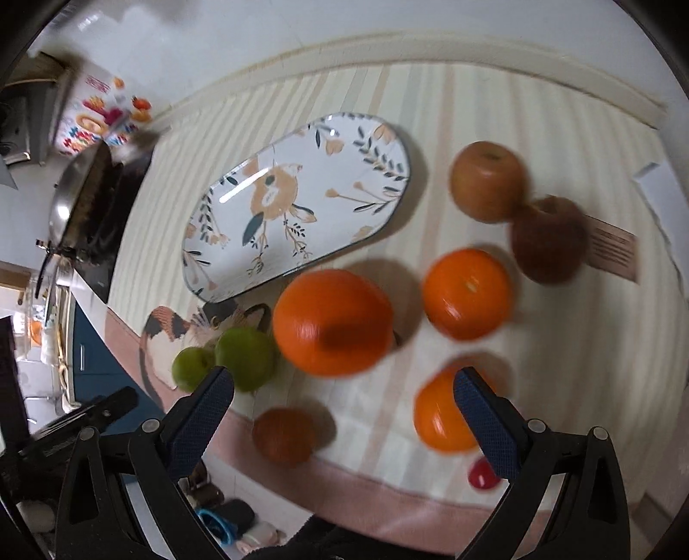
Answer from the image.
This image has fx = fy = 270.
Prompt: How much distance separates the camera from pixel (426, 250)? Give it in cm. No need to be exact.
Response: Approximately 21 cm.

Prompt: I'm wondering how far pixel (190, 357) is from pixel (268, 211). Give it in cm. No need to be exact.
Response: ~18 cm

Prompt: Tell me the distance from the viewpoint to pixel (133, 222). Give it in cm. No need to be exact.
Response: About 44 cm.

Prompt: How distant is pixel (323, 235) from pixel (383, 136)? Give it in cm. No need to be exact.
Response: Close to 11 cm.

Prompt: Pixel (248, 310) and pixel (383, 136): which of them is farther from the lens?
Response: Pixel (248, 310) is further.

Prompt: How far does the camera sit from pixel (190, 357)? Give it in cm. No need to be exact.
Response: Looks like 24 cm.

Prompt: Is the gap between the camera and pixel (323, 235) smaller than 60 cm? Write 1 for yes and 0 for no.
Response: 1

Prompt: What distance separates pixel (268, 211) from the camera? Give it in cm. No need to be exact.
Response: Maybe 27 cm.

